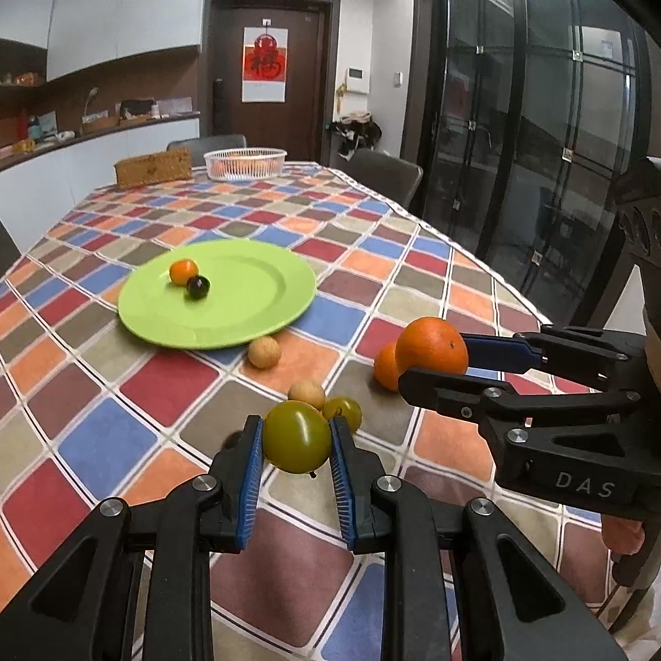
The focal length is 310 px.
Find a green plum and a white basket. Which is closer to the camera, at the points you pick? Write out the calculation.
Green plum: pixel (298, 441), depth ≈ 10.4 cm
White basket: pixel (244, 163), depth ≈ 77.4 cm
Depths: 10.4 < 77.4
Closer: green plum
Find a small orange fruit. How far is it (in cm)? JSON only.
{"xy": [427, 342], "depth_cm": 14.0}
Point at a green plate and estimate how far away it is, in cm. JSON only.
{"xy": [261, 285], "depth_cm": 35.3}
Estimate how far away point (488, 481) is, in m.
0.184
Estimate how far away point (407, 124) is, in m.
1.512
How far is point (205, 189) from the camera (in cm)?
73.2
